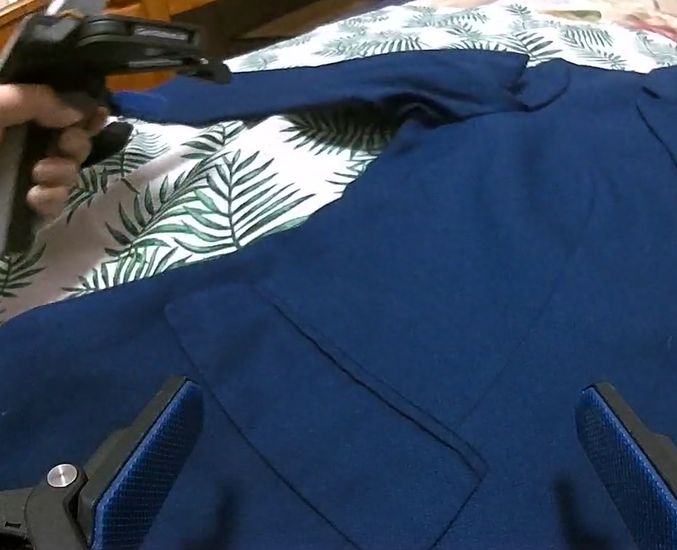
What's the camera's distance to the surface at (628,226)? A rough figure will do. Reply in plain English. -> Its depth is about 19 cm.
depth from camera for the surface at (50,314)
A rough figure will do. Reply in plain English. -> 15 cm from the camera.
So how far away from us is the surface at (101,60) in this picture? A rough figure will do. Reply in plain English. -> The camera is 20 cm from the surface at (101,60).
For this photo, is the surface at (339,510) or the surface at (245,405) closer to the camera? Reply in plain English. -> The surface at (339,510) is the nearer one.
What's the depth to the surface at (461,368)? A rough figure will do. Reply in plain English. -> 16 cm or so.
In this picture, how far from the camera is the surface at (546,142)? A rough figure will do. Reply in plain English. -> Around 26 cm.
